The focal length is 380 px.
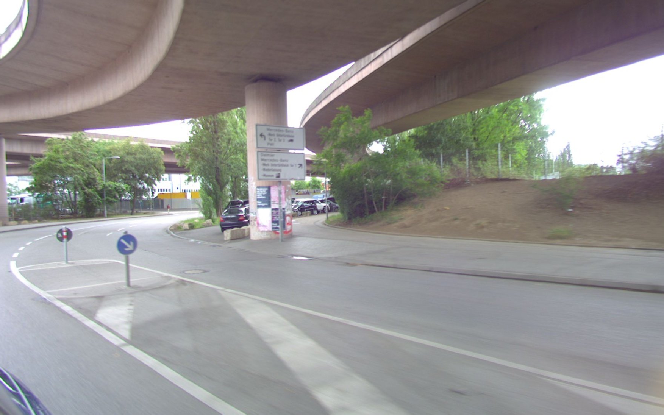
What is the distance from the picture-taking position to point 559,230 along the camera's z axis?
1262cm

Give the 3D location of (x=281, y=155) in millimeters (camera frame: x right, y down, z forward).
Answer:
(-2123, -2157, 15881)

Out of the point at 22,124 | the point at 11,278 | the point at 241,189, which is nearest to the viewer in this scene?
the point at 11,278

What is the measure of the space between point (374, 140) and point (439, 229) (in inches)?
265

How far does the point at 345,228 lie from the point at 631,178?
42.9 ft

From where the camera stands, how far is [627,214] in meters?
13.1

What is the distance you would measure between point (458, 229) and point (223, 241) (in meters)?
10.7

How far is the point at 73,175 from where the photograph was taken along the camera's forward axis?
4558 cm

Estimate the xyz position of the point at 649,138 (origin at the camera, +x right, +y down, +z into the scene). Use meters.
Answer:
(13.96, -2.95, 17.07)

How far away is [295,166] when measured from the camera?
53.3 feet

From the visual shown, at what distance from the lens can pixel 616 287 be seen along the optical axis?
6.92m

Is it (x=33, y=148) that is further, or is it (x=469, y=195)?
(x=33, y=148)

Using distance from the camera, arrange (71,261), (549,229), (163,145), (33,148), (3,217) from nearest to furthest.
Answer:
(71,261) → (549,229) → (3,217) → (33,148) → (163,145)

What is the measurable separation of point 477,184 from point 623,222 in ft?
33.8

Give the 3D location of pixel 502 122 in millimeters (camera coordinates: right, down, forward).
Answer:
(15940, -7696, 35833)

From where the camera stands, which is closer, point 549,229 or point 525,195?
point 549,229

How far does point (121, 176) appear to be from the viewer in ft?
192

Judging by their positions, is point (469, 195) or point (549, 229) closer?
point (549, 229)

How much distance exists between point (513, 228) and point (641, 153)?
8.45 metres

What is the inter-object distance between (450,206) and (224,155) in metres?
26.5

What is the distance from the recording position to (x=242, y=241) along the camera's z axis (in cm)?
1752

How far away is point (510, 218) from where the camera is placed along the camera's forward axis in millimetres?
15286

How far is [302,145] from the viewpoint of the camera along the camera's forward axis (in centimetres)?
1643
